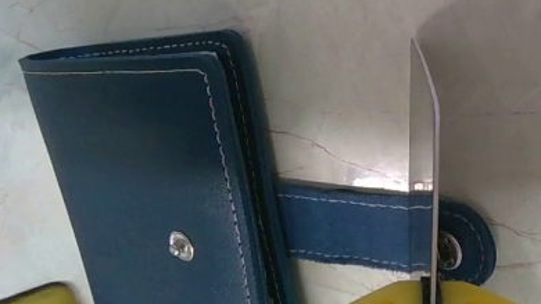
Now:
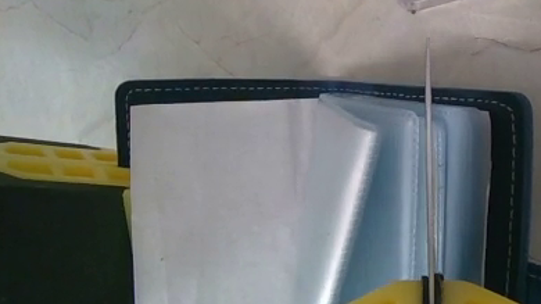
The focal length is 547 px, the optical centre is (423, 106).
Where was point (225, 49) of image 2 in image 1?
[20, 19]
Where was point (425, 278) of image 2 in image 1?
on the gripper
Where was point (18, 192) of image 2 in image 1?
moved
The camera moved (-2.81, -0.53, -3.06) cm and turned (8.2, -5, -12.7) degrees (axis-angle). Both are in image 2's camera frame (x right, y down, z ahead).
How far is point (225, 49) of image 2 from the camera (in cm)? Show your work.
Match in image 1: (20, 19)
Lens distortion: too large to triangulate
Depth ≈ 21.9 cm
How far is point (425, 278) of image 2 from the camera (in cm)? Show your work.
Match in image 1: it moves with the camera, so can't triangulate
Depth ≈ 9.0 cm
